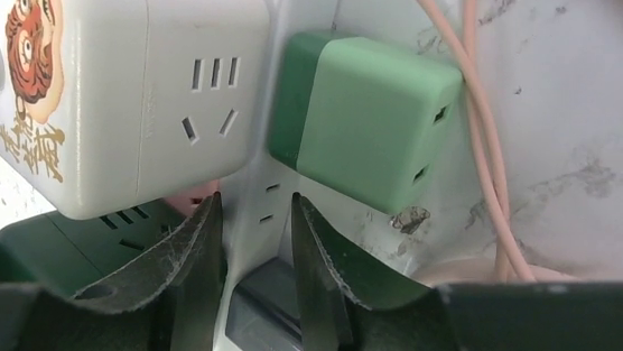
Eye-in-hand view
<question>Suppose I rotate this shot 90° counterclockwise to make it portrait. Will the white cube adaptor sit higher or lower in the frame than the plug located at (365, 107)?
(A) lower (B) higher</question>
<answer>(A)</answer>
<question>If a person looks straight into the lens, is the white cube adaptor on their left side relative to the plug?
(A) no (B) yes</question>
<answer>(A)</answer>
